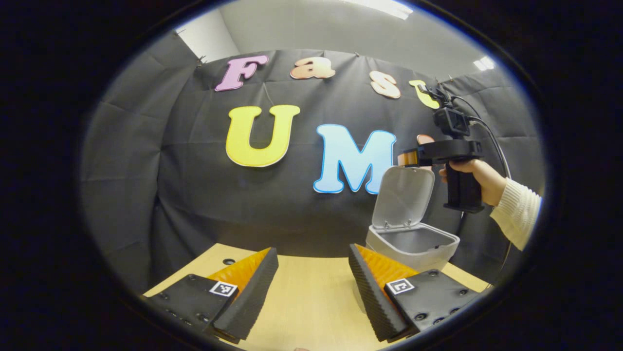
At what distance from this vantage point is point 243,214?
2.279 ft

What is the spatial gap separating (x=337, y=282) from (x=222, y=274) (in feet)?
2.04

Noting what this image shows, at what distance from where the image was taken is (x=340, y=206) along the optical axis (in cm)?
72.1

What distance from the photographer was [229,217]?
0.69 metres

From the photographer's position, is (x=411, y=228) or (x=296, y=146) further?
(x=296, y=146)

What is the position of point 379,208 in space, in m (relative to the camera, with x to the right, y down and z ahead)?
(0.216, 0.104, 0.438)

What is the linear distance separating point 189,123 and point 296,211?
891 mm

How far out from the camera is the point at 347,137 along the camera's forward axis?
709 millimetres

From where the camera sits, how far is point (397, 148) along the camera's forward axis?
74.8cm

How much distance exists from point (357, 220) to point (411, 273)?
0.69m

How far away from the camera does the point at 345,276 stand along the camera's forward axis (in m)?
0.55

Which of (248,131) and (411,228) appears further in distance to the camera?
(248,131)

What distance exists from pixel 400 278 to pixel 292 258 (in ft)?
2.50

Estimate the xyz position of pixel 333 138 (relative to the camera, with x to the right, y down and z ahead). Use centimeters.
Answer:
(11.2, -21.8, 70.2)

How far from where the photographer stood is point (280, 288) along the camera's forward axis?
45.1cm

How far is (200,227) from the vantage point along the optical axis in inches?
27.11
